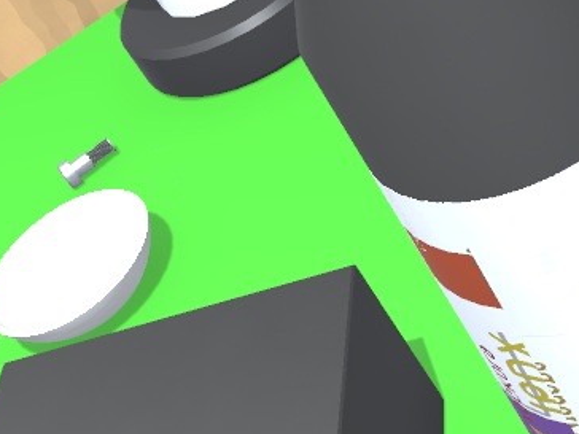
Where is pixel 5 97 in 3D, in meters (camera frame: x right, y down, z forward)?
(-0.182, -0.077, 0.805)

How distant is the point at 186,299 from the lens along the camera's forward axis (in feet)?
1.858

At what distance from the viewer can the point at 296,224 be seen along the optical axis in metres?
0.567

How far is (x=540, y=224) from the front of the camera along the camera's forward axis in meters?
0.289

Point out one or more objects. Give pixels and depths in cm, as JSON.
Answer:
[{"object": "bowl", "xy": [70, 269], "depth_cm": 61.9}, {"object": "bolt", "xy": [83, 162], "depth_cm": 67.6}]

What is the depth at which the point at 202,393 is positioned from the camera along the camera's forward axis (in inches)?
15.73

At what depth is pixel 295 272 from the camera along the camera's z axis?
544mm

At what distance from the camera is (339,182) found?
0.574m

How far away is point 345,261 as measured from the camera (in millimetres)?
533

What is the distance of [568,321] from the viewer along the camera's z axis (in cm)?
30.9
